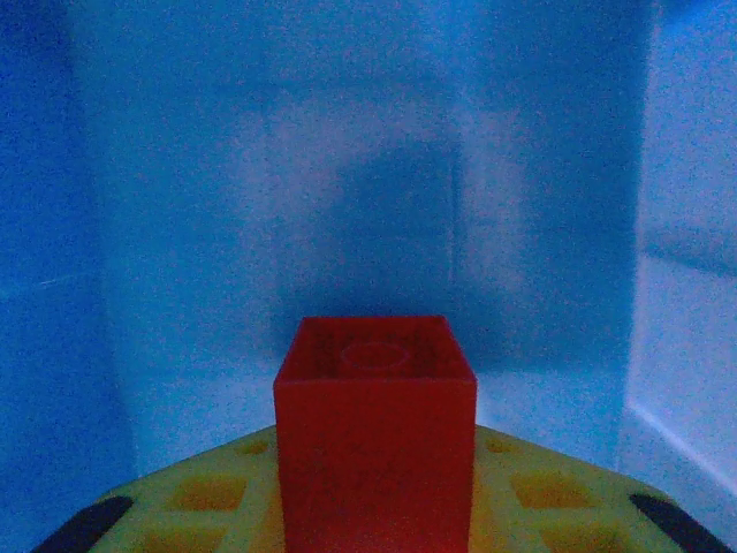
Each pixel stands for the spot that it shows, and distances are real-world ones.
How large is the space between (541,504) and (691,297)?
52 mm

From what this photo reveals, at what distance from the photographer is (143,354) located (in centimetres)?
11.3

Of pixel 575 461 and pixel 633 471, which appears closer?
pixel 575 461

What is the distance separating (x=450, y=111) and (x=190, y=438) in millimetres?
103

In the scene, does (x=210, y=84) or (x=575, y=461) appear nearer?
(x=575, y=461)

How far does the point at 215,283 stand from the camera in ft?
0.355

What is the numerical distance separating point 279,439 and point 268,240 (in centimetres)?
4.9

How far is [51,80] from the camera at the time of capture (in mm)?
94

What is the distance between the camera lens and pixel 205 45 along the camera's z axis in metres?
0.097

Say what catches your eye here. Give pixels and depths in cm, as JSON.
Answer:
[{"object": "red lego", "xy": [377, 432], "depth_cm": 7.2}]

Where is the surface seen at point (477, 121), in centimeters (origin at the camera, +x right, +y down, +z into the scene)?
(2.3, -3.5, 9.8)

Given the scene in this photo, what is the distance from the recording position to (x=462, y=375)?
7.1cm

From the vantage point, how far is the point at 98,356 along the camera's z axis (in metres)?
0.106

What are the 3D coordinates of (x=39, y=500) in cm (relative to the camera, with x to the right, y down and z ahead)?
(-6.5, 4.3, 8.8)

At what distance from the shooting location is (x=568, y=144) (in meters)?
0.098

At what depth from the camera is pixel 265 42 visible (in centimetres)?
9.7
